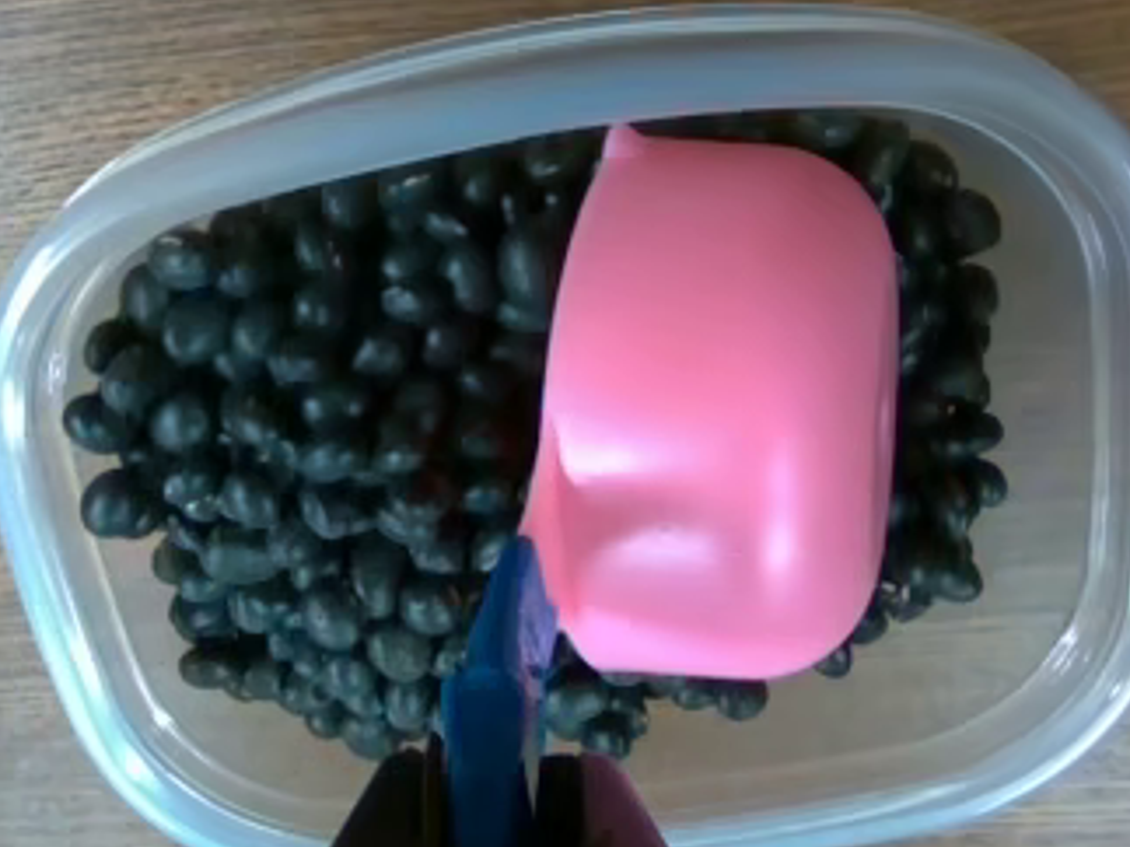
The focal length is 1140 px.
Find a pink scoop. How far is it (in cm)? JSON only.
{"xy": [708, 505], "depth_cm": 12.8}
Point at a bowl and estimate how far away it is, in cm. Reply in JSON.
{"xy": [834, 764], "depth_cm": 25.0}
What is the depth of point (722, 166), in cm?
13.9
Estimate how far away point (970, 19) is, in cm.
19.7
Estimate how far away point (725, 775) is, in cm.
25.2
